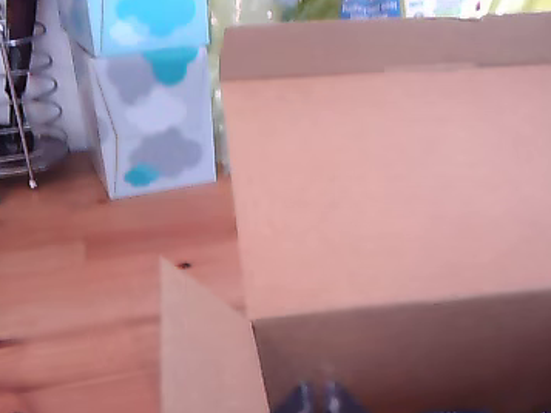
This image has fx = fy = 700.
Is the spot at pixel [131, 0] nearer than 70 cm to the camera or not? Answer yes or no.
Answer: Yes.
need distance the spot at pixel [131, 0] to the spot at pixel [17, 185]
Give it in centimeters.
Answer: 19.2 cm.
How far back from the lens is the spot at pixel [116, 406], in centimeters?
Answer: 36.2 cm.
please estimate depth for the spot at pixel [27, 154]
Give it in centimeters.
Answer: 62.2 cm.
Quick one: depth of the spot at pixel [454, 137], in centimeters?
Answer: 33.7 cm.
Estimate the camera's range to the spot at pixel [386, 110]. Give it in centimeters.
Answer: 34.3 cm.
